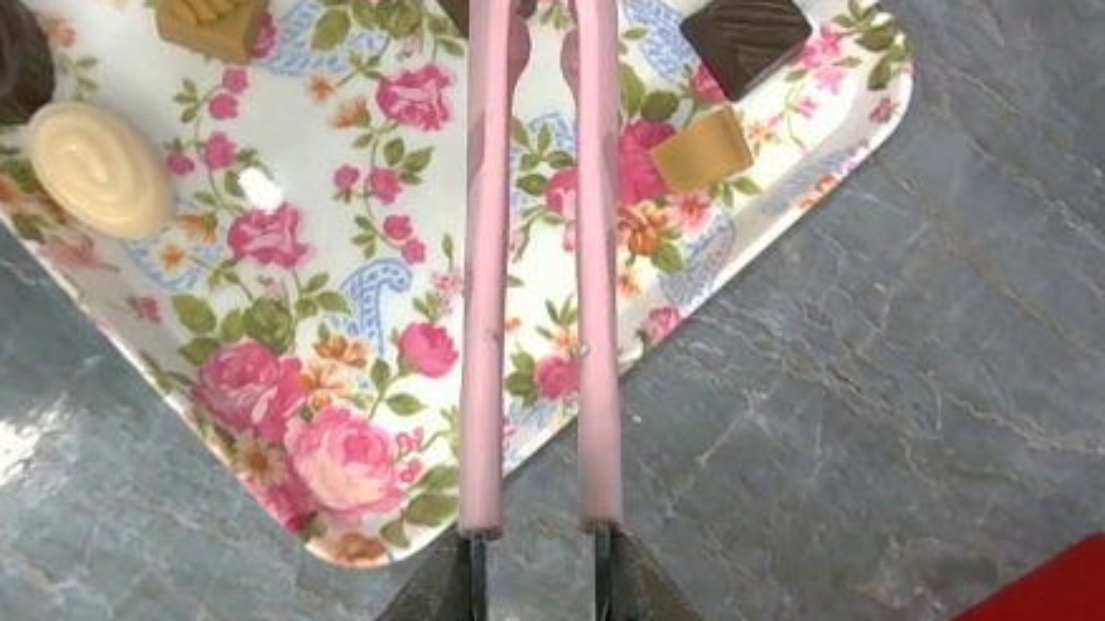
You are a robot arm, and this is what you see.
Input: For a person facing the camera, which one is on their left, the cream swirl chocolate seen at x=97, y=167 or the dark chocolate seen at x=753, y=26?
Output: the dark chocolate
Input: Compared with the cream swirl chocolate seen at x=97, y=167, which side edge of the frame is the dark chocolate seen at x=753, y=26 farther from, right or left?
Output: left
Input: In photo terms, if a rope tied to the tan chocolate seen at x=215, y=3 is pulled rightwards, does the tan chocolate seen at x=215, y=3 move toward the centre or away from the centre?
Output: toward the centre
